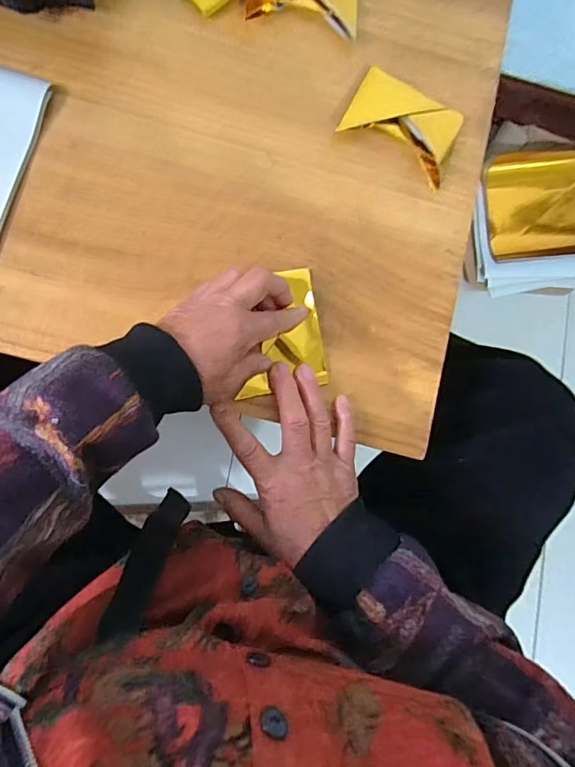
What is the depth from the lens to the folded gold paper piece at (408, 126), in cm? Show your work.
Opposite edges: (352, 97), (451, 152)
Actual size across the view: about 9.9 cm
Size in pixels = sqrt((451 - 352)^2 + (152 - 97)^2) = 113 px
Focal length: about 470 px
Distance from the camera = focal length * actual size / size in pixels = 470 * 9.9 / 113 = 41.2 cm
